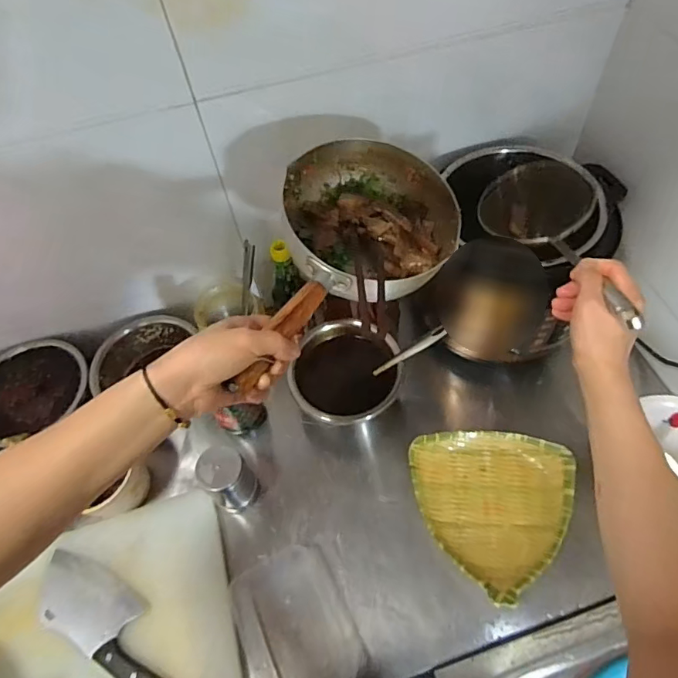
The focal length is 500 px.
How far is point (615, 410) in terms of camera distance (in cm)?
41.2

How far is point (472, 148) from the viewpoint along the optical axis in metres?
0.751

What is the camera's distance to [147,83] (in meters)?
0.550

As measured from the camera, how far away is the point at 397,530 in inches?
27.02

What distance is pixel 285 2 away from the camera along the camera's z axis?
20.62 inches

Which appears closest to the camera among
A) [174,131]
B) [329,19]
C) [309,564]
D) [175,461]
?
[329,19]

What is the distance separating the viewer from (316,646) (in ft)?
2.062

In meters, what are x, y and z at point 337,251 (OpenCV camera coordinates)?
(-0.002, -0.104, 0.589)

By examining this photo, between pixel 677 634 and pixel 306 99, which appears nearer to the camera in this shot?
pixel 677 634

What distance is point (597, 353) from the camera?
0.430 m

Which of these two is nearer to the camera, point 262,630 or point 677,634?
point 677,634

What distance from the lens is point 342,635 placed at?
0.633 m

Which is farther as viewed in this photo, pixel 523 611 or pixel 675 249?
pixel 675 249

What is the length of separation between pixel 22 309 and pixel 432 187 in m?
0.736

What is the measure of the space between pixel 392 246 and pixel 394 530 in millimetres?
381

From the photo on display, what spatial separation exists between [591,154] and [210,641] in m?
0.886

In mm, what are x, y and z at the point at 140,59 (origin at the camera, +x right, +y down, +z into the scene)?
(-210, -298, 528)

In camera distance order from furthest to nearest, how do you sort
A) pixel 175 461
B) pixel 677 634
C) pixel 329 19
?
pixel 175 461
pixel 329 19
pixel 677 634

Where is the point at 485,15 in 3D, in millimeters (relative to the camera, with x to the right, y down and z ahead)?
(183, -403, 606)

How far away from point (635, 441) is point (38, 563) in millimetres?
702

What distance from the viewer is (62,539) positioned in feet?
2.250

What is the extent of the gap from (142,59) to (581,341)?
1.727ft

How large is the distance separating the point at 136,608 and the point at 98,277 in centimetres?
52.8
